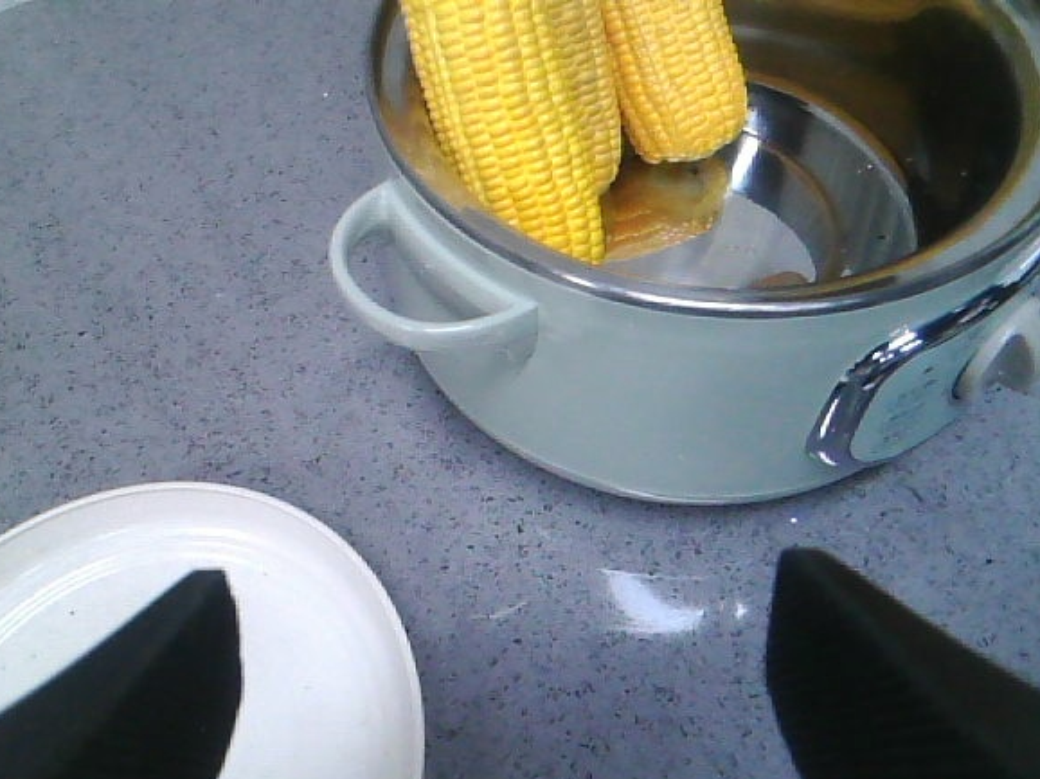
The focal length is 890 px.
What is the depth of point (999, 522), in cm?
34.9
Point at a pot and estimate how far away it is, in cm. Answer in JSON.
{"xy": [765, 358], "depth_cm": 25.5}
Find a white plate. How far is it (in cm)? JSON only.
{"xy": [321, 774], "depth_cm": 29.7}
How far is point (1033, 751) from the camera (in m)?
0.07
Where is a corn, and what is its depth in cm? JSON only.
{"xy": [681, 85], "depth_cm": 34.7}
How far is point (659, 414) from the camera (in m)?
0.28
